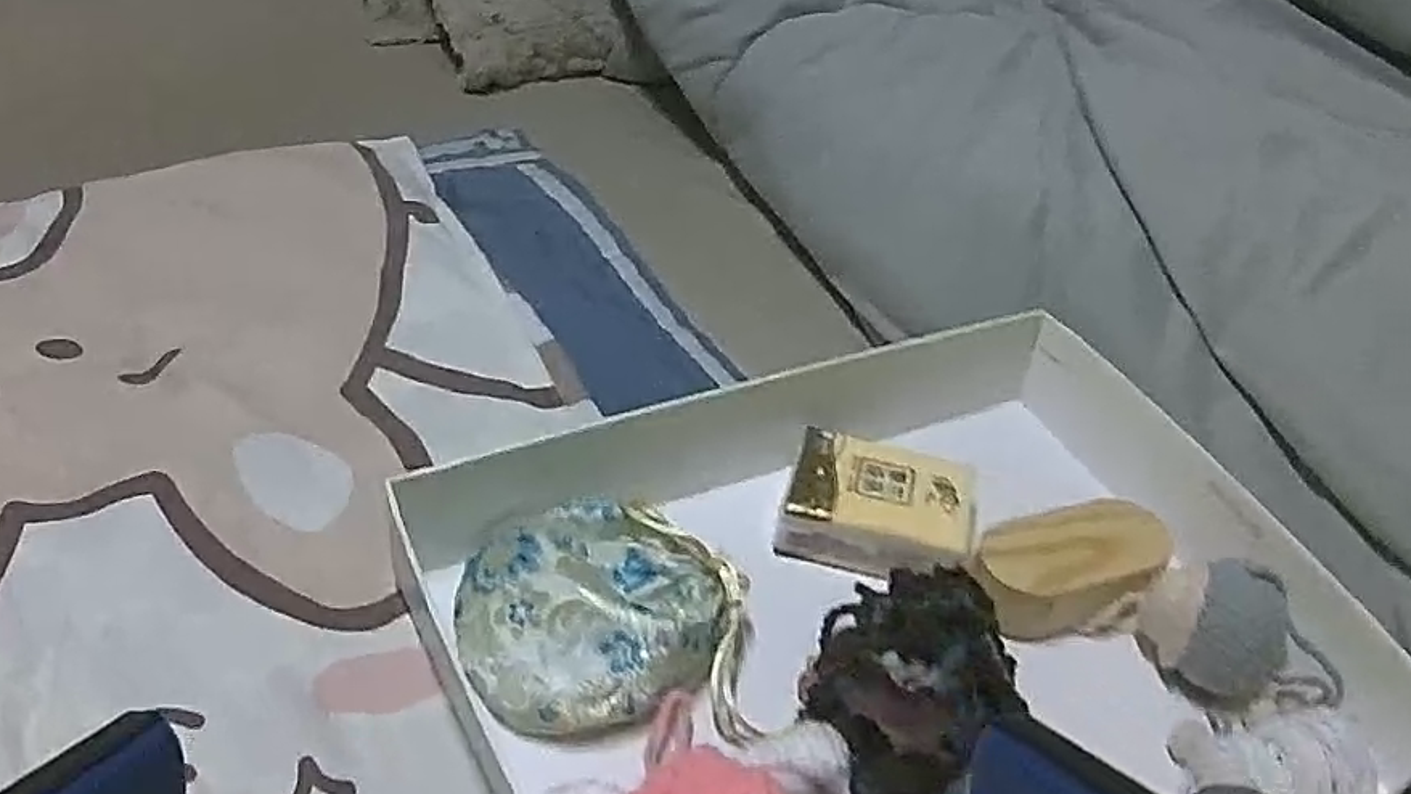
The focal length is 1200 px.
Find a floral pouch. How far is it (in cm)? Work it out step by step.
Location: (590, 616)
Edge pixels: (456, 659), (737, 572)
Span in the image = sqrt((737 - 456)**2 + (659 - 572)**2) = 294 px
Real span ~ 10.2 cm
Distance = focal length * real span / span in the image = 1200 * 10.2 / 294 = 41.6 cm
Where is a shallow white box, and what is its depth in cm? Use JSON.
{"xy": [1138, 452], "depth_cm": 47.9}
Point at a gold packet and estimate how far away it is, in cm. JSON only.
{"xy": [879, 499], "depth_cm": 44.5}
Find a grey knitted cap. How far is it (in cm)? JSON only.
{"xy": [1233, 632], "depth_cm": 38.4}
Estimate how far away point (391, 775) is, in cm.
38.0
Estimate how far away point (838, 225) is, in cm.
61.5
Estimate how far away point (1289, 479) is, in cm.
42.9
